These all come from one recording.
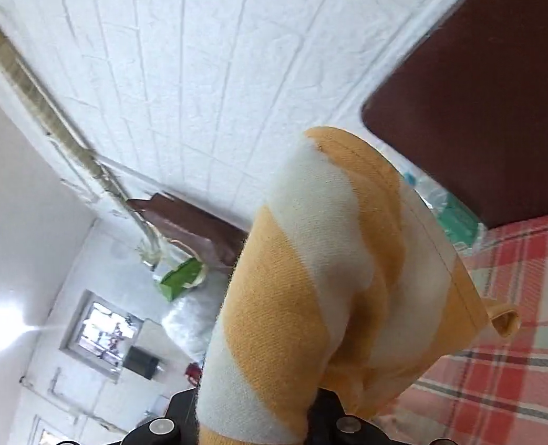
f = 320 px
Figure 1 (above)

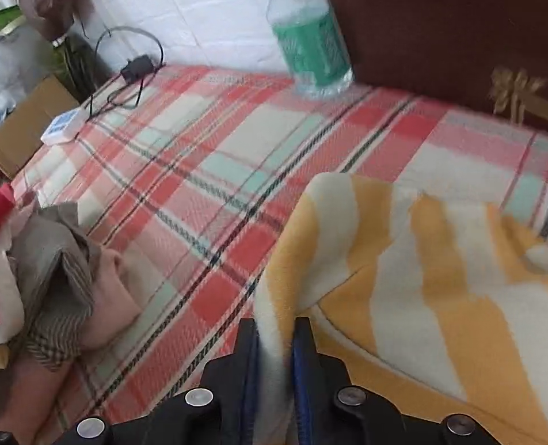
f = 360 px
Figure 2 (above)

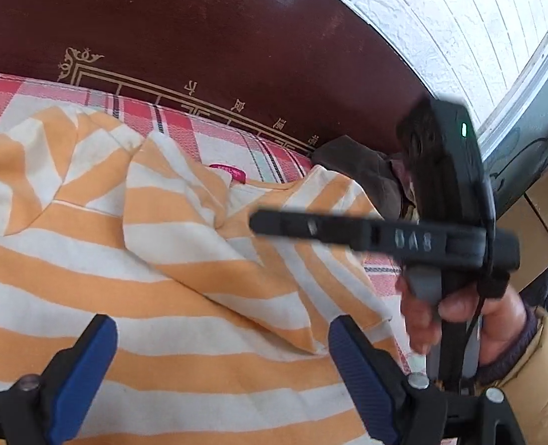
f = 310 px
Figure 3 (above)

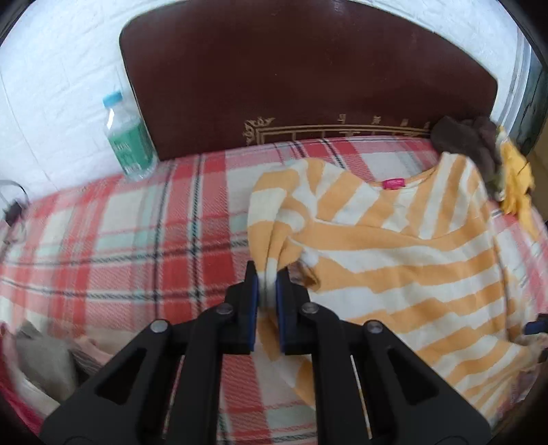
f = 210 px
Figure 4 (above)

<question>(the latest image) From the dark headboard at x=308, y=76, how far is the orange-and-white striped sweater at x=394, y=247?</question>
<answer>250 millimeters</answer>
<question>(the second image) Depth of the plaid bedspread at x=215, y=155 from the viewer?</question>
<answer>375 millimeters</answer>
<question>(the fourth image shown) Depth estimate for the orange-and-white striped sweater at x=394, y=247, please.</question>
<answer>191 millimeters</answer>
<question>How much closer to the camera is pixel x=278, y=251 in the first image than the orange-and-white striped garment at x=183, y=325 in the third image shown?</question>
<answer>87 millimeters</answer>
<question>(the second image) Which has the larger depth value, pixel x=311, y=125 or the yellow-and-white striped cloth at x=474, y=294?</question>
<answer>pixel x=311, y=125</answer>
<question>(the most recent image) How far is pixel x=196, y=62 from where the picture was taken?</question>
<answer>209 millimeters</answer>
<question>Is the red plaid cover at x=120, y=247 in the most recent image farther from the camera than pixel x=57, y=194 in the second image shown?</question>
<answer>no</answer>
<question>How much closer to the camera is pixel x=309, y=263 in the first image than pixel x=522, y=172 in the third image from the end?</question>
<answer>136 millimeters</answer>
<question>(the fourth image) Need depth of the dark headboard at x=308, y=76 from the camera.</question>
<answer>247 millimeters</answer>
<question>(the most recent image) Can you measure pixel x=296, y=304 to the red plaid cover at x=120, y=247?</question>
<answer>244 millimeters</answer>
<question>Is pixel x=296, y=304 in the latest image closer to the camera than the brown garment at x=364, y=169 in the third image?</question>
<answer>yes</answer>
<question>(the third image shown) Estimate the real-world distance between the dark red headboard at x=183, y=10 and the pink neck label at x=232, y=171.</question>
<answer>196 millimeters</answer>
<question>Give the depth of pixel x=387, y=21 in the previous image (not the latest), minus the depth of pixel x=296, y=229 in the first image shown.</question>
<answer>315 millimeters</answer>
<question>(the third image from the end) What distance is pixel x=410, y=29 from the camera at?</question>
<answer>263 millimeters</answer>
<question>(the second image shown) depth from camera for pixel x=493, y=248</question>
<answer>160 millimeters</answer>
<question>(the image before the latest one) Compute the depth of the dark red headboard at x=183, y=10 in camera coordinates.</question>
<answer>271 millimeters</answer>
